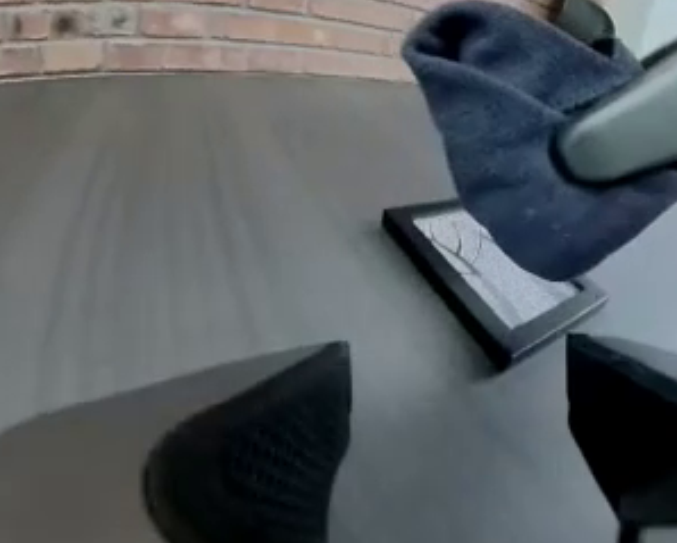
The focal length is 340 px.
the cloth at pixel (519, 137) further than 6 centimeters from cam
Yes

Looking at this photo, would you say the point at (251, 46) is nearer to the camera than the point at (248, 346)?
No

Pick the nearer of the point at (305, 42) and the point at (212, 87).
Should be the point at (212, 87).

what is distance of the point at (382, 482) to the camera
13.9 centimeters.

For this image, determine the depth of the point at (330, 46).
I'd estimate 60.9 centimeters.

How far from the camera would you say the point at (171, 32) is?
Somewhere near 50.5 centimeters.

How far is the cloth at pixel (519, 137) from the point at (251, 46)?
I'd say 63.4 centimeters.

